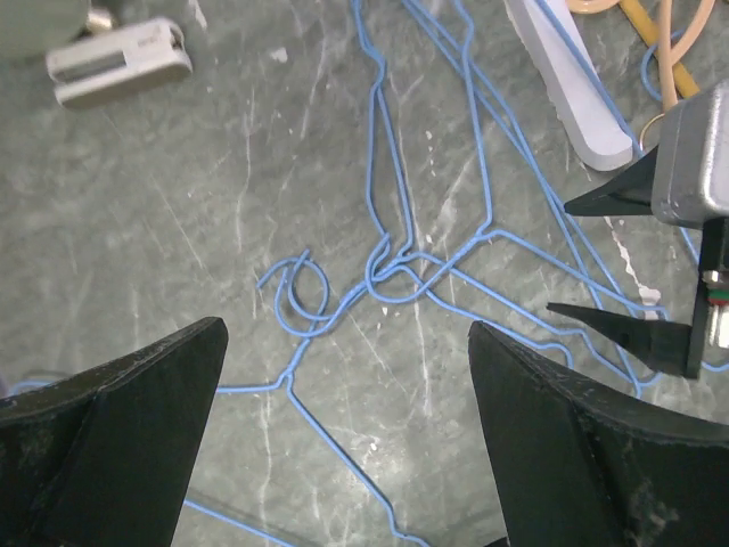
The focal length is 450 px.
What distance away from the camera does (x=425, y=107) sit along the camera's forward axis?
0.356m

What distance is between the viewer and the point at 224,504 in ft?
1.210

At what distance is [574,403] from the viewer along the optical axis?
0.084 meters

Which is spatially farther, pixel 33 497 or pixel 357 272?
pixel 357 272

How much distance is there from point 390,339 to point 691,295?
0.245m

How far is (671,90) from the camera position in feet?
1.086

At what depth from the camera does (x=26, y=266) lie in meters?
0.367

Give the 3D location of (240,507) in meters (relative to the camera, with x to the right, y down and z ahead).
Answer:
(-0.102, 0.192, 0.368)

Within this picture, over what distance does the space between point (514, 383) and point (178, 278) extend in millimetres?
317

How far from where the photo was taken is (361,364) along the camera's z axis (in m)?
0.363

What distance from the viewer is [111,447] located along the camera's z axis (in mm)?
87

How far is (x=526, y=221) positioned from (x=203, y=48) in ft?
0.972

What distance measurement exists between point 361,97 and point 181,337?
11.29 inches

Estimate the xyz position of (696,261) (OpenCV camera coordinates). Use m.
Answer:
(0.266, -0.012, 0.353)

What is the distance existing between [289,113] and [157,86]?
110 millimetres

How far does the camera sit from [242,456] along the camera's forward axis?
367mm

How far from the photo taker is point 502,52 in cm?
35.3

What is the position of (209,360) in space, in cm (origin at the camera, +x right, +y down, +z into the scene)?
(-4.7, 2.6, 13.6)

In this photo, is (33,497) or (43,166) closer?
(33,497)

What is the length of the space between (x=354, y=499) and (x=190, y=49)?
391 mm
